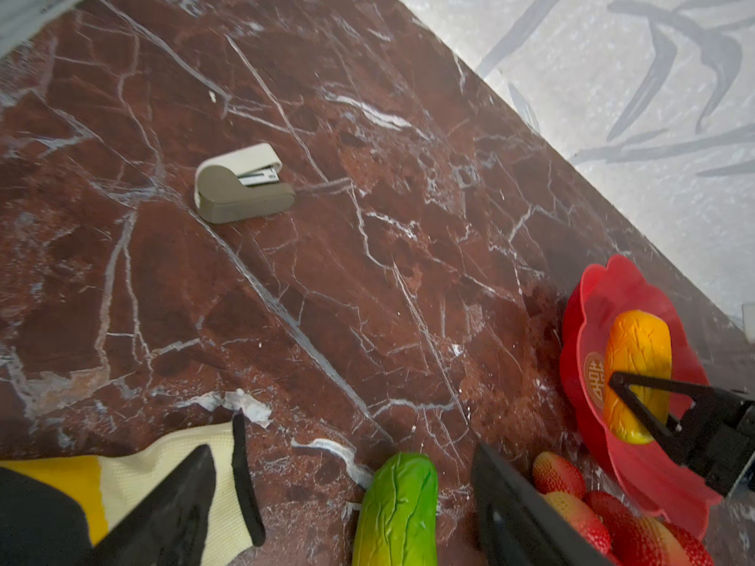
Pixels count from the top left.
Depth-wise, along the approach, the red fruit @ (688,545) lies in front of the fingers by 5.2 centimeters.
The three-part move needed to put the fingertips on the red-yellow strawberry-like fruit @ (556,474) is 17.8 centimeters to the right, 16.1 centimeters down and 10.3 centimeters forward.
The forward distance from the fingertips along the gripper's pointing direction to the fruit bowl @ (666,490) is 12.7 centimeters.
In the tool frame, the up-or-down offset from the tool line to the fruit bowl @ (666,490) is 22.2 centimeters down.
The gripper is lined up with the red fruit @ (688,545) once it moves 23.4 centimeters to the right and 15.6 centimeters down.
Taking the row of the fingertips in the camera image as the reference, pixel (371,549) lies below it.
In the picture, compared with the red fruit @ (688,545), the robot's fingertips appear higher.
